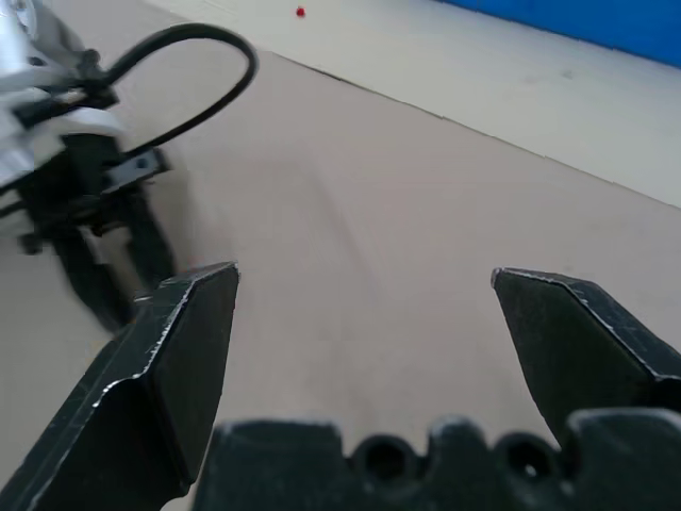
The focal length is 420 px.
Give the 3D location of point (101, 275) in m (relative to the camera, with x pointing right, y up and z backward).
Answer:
(-0.130, -0.011, -0.231)

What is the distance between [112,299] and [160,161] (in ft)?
0.264

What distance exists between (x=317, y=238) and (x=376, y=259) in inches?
1.52

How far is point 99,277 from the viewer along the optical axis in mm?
230

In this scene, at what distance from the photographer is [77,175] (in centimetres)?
20.3

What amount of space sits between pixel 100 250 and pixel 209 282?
213mm

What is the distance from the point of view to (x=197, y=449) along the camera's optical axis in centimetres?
7.0

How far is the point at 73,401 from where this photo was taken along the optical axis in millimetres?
56

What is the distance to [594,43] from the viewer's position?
14.36 inches

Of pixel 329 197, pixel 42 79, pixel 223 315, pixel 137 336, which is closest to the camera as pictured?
pixel 137 336

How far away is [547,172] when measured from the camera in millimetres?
288

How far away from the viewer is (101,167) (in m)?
0.210

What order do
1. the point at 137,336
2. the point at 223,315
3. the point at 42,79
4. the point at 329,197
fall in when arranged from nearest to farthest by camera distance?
1. the point at 137,336
2. the point at 223,315
3. the point at 42,79
4. the point at 329,197

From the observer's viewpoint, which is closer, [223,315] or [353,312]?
[223,315]

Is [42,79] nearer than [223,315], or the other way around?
[223,315]

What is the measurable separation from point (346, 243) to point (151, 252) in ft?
0.363

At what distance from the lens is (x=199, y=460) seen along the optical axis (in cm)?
7.1

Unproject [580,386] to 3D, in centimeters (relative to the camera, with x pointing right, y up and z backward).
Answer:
(4.1, -2.2, -7.1)

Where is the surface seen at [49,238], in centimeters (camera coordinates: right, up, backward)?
(-15.8, 0.9, -22.8)

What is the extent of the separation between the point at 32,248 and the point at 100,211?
5.1cm

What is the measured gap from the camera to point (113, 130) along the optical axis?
21.4 cm

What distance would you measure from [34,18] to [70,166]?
8.2 centimetres

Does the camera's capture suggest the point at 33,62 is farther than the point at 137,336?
Yes
